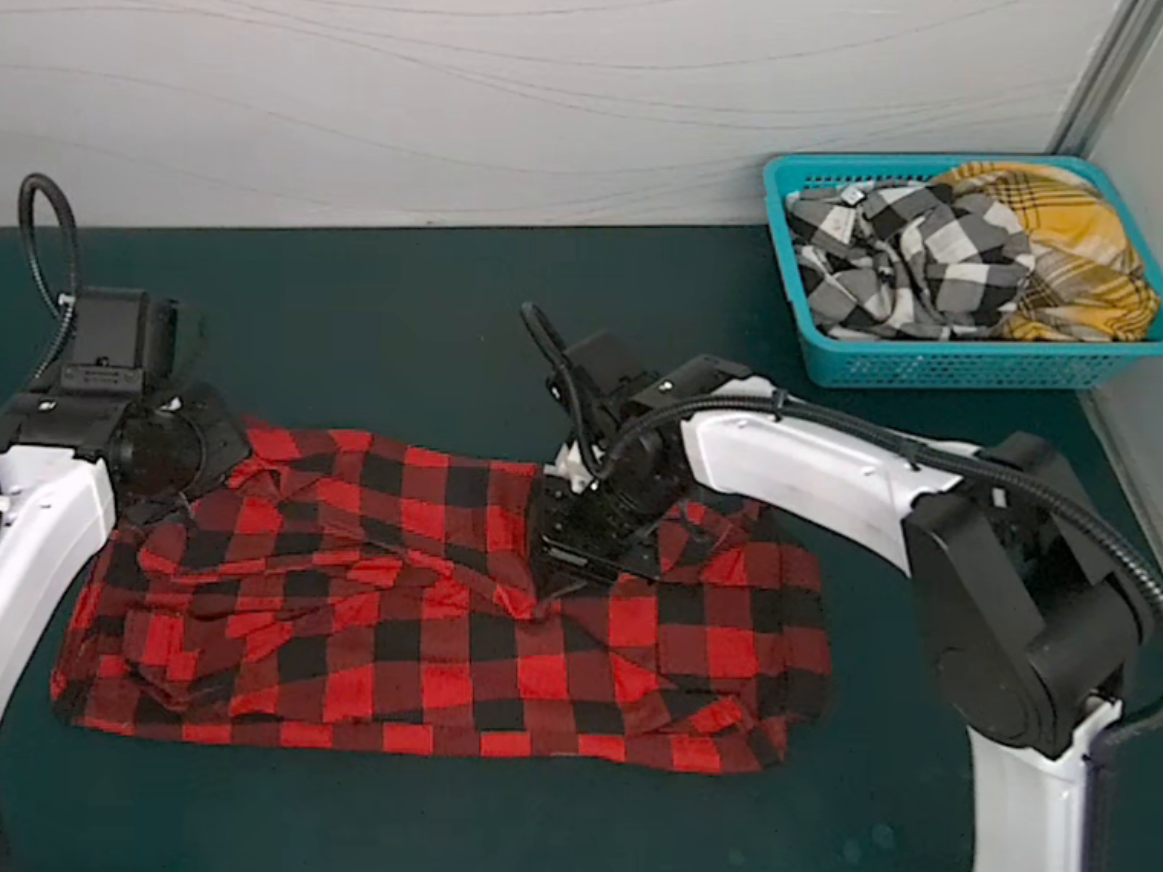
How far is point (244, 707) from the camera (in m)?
0.885
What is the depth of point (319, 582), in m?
0.957
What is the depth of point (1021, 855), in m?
0.612
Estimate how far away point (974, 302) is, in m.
1.057
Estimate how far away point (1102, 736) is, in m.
0.550
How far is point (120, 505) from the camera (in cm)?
61.7
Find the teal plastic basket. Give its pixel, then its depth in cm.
(964, 273), 106.1 cm
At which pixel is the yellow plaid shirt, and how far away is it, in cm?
(1085, 279), 105.3 cm
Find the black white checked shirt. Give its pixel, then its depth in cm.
(882, 259), 111.6 cm
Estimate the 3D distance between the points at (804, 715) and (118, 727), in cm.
54.4
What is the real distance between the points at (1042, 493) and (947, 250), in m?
0.585
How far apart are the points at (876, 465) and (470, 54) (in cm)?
67.1
